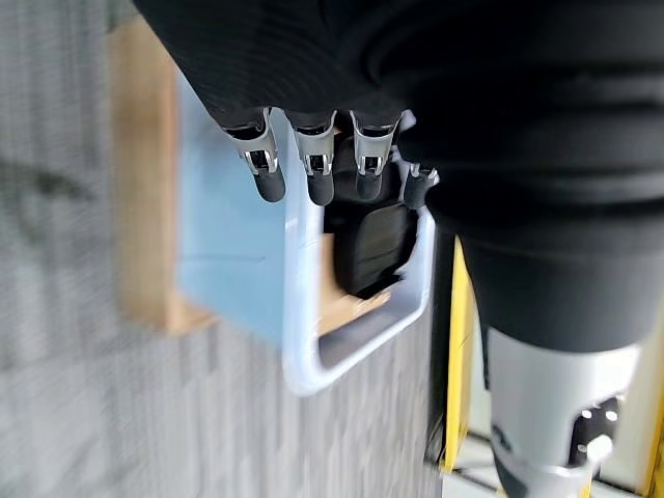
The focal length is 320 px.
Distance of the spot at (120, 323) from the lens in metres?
Approximately 0.563 m.
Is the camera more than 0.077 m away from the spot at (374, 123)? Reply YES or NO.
YES
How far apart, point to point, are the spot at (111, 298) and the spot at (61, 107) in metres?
Around 0.292 m.
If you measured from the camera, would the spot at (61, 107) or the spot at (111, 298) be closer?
It's the spot at (61, 107).
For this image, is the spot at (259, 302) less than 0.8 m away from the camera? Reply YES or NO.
YES
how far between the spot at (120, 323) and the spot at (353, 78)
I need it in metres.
0.635 m
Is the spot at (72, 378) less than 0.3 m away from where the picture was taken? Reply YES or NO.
NO
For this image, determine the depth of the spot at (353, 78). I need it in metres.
About 0.073 m from the camera.
